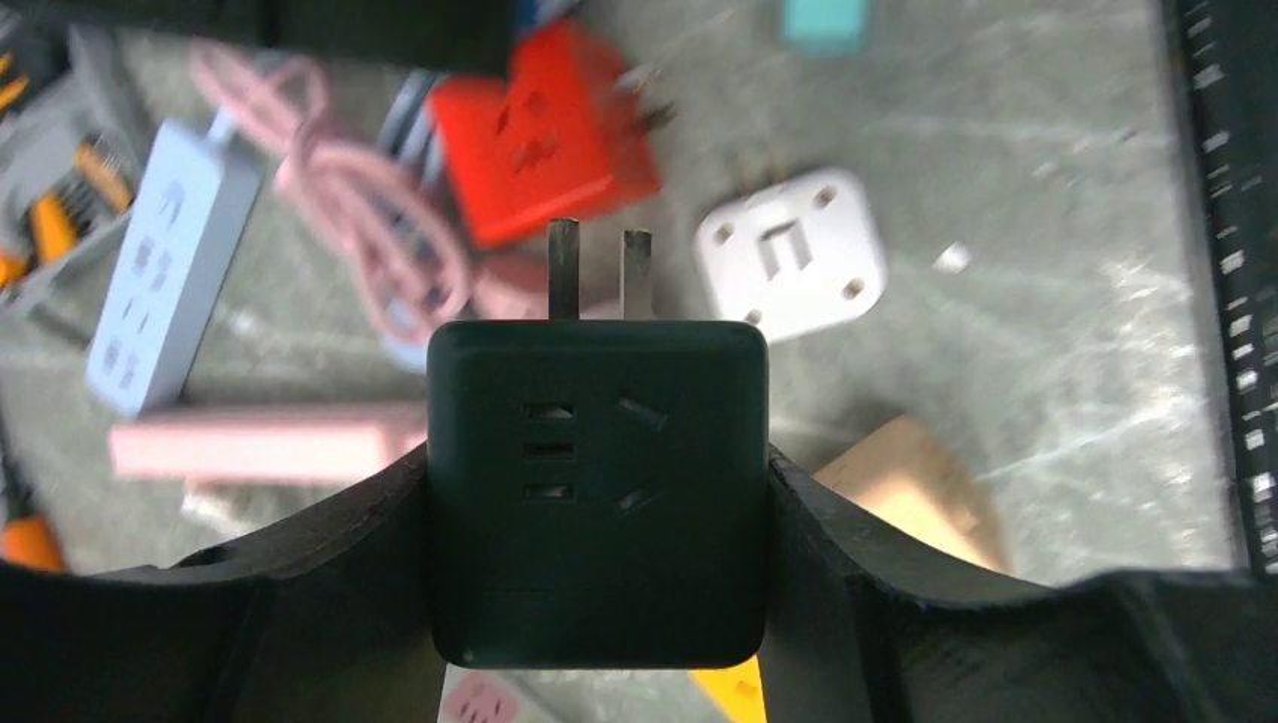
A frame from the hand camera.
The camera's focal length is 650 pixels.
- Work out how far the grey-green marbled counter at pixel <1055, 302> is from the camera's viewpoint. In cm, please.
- Depth: 23.9 cm.
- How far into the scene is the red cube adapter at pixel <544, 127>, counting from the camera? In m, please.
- Approximately 0.222 m.
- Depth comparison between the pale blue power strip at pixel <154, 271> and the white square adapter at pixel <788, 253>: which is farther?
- The pale blue power strip, it's more distant.
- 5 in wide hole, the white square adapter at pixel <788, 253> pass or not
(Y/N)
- Y.
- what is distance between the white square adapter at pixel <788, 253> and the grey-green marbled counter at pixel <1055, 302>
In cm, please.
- Around 9.9 cm, point to point.
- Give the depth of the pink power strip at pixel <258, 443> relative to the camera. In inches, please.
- 12.5 in from the camera.
